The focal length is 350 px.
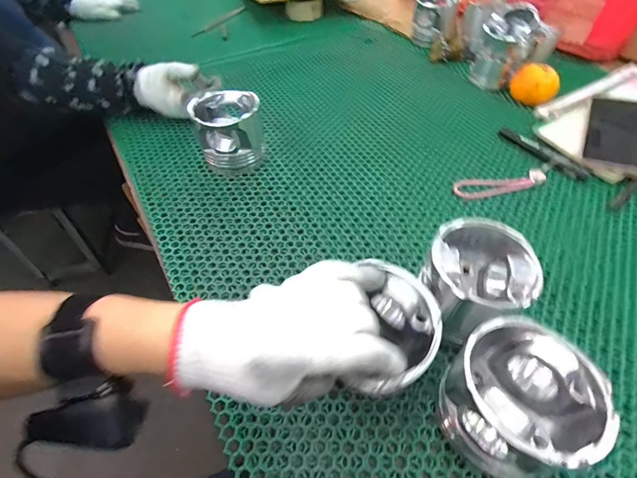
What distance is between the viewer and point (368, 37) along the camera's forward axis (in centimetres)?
82.0

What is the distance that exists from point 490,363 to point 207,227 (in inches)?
13.81

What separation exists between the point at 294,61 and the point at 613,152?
0.611 metres

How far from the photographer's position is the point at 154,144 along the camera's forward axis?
22.32 inches

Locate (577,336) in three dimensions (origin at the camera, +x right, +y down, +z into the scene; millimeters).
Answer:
(260, 98, 349)

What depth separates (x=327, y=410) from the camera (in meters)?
0.308

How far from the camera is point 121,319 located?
0.232m

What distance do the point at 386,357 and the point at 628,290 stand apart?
33.5 cm

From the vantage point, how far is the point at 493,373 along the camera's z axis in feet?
0.942

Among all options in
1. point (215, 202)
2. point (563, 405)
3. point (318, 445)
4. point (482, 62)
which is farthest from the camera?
point (482, 62)

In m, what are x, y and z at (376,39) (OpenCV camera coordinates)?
(0.136, -0.471, 0.818)

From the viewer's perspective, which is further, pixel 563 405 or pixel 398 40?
pixel 398 40

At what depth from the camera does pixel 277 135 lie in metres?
0.567

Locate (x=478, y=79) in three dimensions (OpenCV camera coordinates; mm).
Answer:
(313, -313, 680)

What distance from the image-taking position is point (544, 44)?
0.633 m

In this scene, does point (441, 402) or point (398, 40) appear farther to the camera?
point (398, 40)

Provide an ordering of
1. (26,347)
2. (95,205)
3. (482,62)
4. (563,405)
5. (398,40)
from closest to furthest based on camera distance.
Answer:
(26,347) → (563,405) → (482,62) → (398,40) → (95,205)

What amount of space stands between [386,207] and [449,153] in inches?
6.51

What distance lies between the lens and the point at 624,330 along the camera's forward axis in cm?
35.2

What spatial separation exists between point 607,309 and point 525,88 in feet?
1.313

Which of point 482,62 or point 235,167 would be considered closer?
point 235,167

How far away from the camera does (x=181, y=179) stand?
0.512m

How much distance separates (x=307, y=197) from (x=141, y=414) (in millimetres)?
318
